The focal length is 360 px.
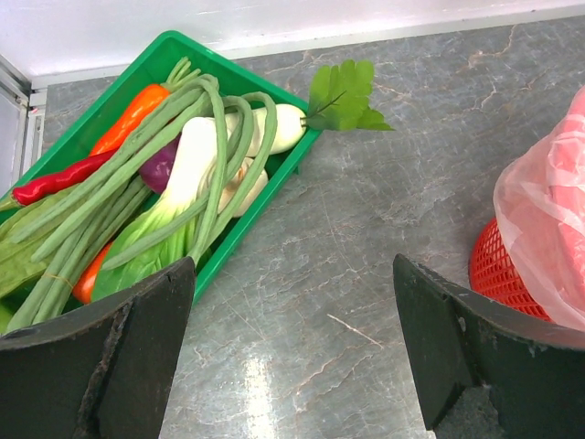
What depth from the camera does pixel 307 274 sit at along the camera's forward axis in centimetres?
41.2

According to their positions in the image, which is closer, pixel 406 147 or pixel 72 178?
pixel 72 178

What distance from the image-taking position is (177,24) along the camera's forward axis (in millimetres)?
487

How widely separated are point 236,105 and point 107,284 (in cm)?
23.0

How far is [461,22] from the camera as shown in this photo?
523mm

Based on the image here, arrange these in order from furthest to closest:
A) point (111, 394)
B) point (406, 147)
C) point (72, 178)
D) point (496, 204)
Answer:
point (406, 147) → point (72, 178) → point (496, 204) → point (111, 394)

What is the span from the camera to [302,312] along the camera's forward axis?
39.9cm

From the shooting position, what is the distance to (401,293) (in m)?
0.14

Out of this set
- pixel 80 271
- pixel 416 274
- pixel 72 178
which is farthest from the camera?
pixel 72 178

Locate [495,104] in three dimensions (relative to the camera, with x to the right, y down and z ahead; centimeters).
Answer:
(26.5, -15.5, 47.5)

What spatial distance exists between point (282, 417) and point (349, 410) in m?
0.07

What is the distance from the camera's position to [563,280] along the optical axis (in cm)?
19.8

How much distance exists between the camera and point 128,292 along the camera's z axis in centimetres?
10.4

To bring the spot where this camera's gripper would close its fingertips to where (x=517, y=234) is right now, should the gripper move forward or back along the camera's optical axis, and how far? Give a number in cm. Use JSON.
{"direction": "forward", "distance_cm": 7.6}

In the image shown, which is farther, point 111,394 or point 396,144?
point 396,144

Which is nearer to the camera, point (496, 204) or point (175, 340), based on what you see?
point (175, 340)

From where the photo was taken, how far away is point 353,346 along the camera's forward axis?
0.39 meters

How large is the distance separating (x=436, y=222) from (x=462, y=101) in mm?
179

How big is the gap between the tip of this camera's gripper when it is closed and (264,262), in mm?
273

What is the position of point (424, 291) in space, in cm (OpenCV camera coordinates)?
(4.0, 2.3, 11.4)

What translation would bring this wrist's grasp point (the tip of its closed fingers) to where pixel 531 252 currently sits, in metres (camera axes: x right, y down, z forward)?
(0.144, 0.000, 0.066)

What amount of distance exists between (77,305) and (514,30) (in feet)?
2.23

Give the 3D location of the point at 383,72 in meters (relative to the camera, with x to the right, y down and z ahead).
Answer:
(0.119, -0.206, 0.497)

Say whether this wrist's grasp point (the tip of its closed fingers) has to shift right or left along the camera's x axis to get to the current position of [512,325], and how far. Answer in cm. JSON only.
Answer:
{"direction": "right", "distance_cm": 4.9}

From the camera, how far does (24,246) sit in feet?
1.15

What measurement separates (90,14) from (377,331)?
0.53 meters

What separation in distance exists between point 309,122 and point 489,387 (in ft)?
1.15
